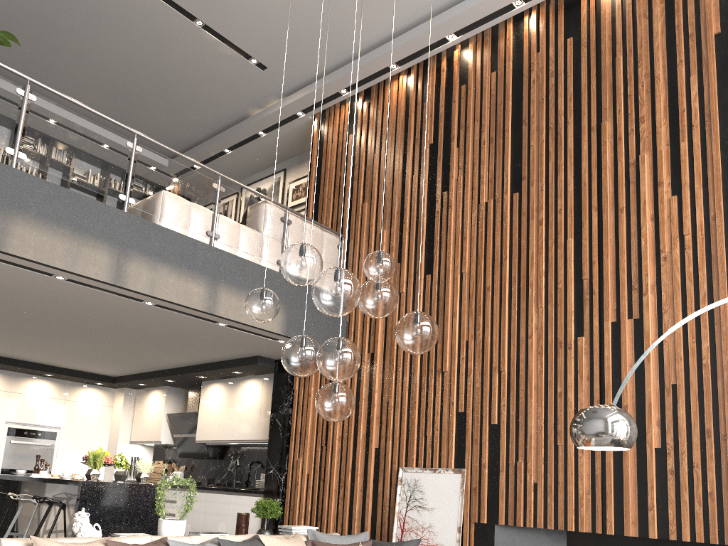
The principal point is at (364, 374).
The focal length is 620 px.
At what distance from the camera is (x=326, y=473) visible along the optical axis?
6.51 m

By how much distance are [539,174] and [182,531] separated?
13.9ft

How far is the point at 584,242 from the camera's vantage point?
200 inches

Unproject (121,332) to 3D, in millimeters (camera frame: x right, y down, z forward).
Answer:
(-2457, -425, 6297)

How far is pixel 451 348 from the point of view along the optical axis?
578 centimetres

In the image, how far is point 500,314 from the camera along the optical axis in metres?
5.51

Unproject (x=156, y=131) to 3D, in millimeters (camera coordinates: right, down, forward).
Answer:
(-2891, -3380, 8651)

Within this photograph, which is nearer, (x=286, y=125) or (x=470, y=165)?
(x=470, y=165)

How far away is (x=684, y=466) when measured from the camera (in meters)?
4.30

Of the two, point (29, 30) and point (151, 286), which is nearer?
point (151, 286)

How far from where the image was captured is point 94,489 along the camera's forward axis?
6098 mm

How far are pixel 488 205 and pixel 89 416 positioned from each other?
6709 millimetres

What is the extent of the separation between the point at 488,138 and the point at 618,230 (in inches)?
67.2

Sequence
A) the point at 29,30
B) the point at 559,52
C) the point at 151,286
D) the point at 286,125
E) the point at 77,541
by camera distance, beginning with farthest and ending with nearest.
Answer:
the point at 286,125 > the point at 29,30 > the point at 559,52 > the point at 151,286 > the point at 77,541

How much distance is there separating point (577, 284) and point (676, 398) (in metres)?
1.21

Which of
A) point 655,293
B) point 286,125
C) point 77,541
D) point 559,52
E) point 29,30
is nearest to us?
point 77,541

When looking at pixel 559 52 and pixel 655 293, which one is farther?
pixel 559 52

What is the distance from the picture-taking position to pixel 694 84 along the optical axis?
473cm

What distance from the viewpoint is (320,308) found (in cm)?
291

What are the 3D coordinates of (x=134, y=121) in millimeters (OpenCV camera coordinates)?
(-3120, -3434, 8442)

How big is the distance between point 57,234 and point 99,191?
1.83 ft

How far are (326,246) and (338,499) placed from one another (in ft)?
8.80

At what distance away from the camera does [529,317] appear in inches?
208
